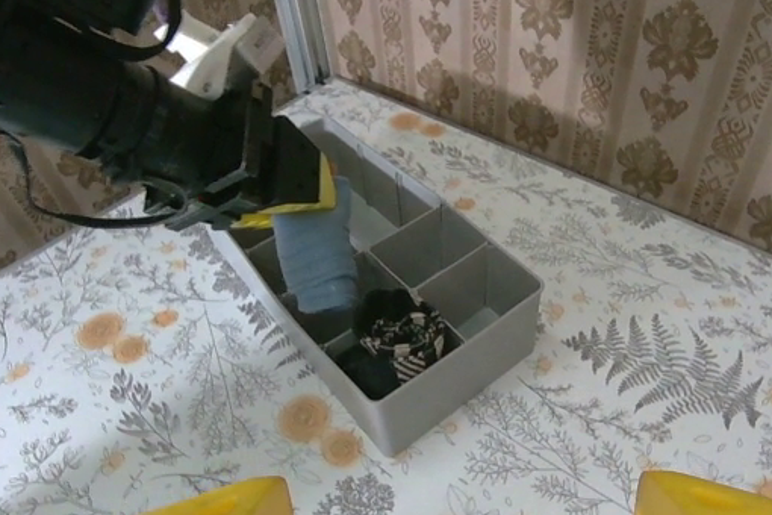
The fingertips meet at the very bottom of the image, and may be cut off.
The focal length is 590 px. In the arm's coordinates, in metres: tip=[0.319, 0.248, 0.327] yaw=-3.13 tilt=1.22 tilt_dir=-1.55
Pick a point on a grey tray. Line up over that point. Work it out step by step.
Grey tray: at (460, 377)
Where the gripper would land: below the picture
Gap right in the picture ≈ -0.006 m
Gap up in the picture ≈ 0.207 m
Picture right, in the arm's axes = (cos(yaw), sin(yaw)) = (cos(-3.13), sin(-3.13)) = (-1.000, -0.012)
Picture up, in the arm's axes = (-sin(yaw), cos(yaw)) = (0.012, -1.000)
Move = gap right · picture right + gap up · picture up = -0.006 · (-1.000, -0.012) + 0.207 · (0.012, -1.000) = (0.008, -0.207) m
Target = tip + move = (0.319, 0.248) + (0.008, -0.207) = (0.327, 0.041) m
Distance to move = √(0.008² + (-0.207)²) = 0.207 m
Lined up to begin with (within 0.02 m)? 0.207 ≥ 0.02, so no
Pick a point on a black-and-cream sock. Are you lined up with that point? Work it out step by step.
Black-and-cream sock: at (397, 340)
Where the gripper would land: below the picture
Gap right in the picture ≈ -0.046 m
Gap up in the picture ≈ 0.206 m
Picture right, in the arm's axes = (cos(yaw), sin(yaw)) = (cos(-3.13), sin(-3.13)) = (-1.000, -0.012)
Picture up, in the arm's axes = (-sin(yaw), cos(yaw)) = (0.012, -1.000)
Move = gap right · picture right + gap up · picture up = -0.046 · (-1.000, -0.012) + 0.206 · (0.012, -1.000) = (0.048, -0.205) m
Target = tip + move = (0.319, 0.248) + (0.048, -0.205) = (0.367, 0.043) m
Distance to move = √(0.048² + (-0.205)²) = 0.211 m
Lined up (within 0.02 m)? 0.211 ≥ 0.02, so no
